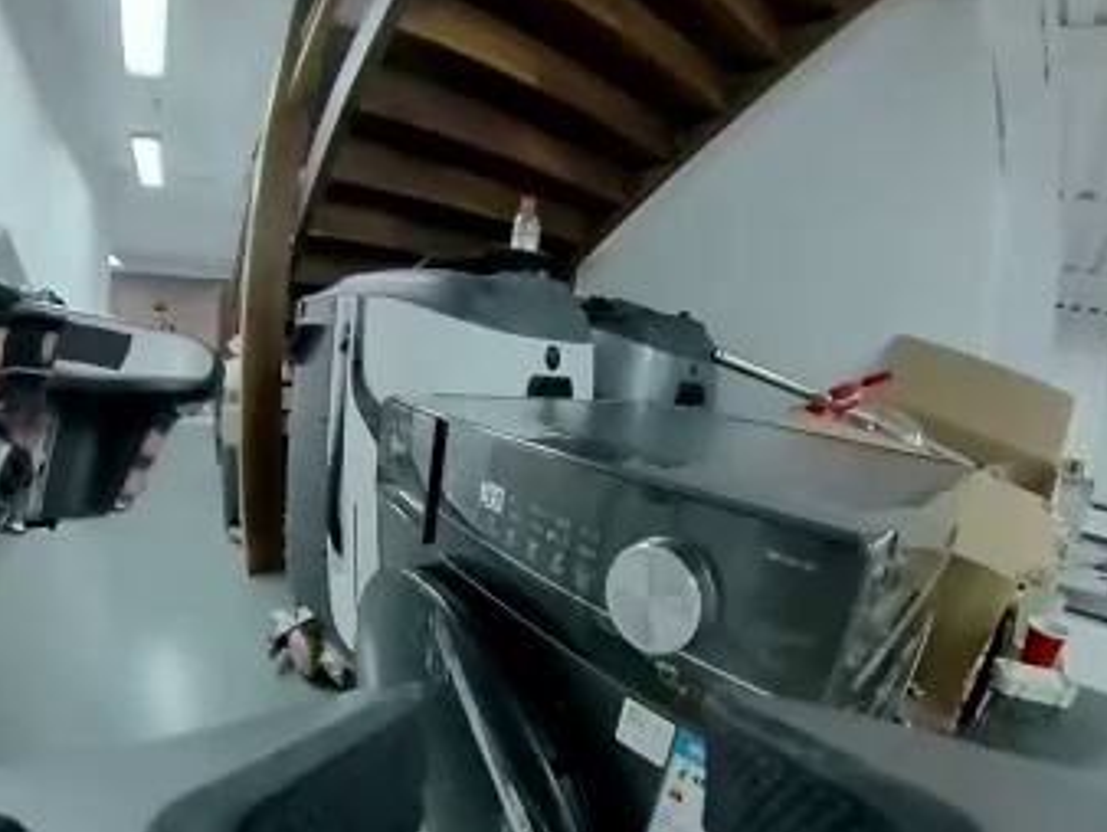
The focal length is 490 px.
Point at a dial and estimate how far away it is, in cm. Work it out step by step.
Pixel: (663, 591)
Edges: (635, 546), (685, 645)
Size in pixels = √((685 - 635)² + (645 - 546)²) = 111 px
True size ≈ 6.2 cm
Depth = focal length × true size / size in pixels = 490 × 6.2 / 111 = 27.4 cm
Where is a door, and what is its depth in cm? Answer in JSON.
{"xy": [499, 791], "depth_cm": 31.0}
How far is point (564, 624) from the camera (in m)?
0.340
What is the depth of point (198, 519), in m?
2.157
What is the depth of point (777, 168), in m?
1.564
